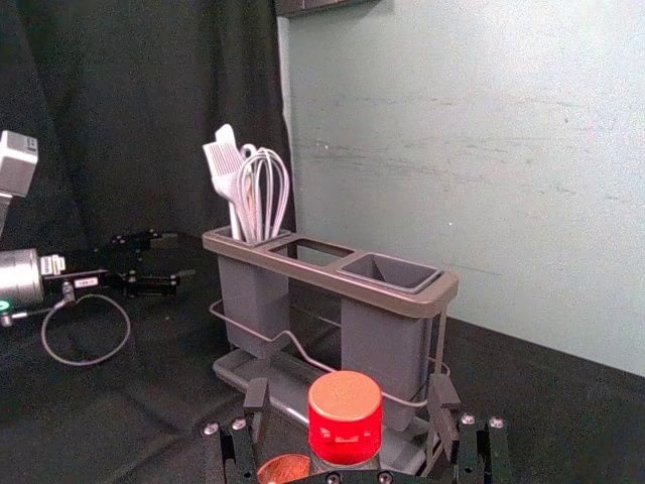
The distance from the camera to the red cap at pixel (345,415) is 14.2 cm.
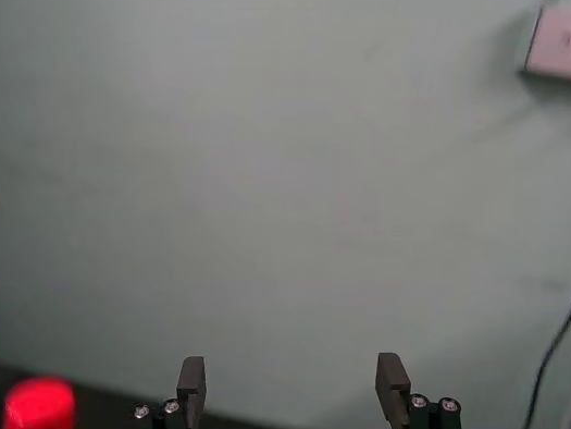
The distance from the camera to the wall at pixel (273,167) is 70.2 cm.
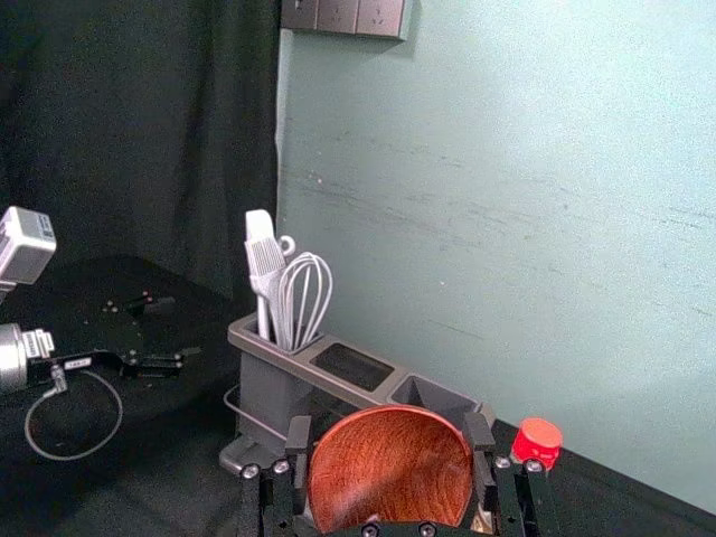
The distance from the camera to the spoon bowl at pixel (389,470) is 16.5 cm.
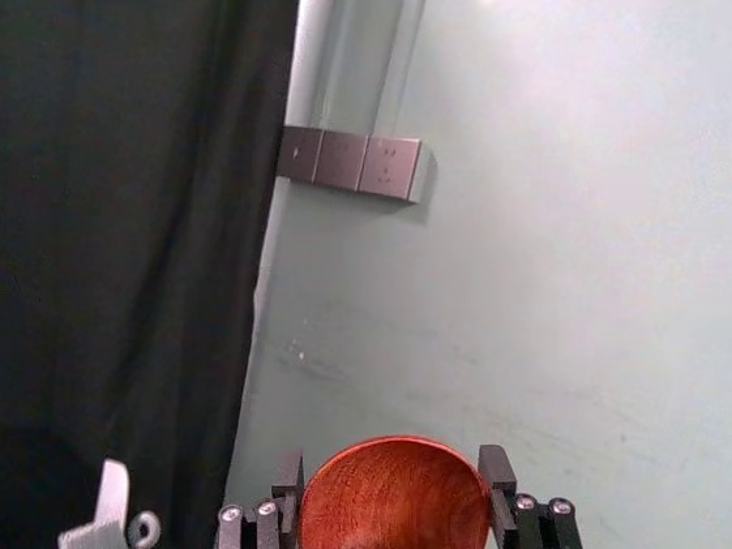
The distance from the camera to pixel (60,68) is 68.6 cm.
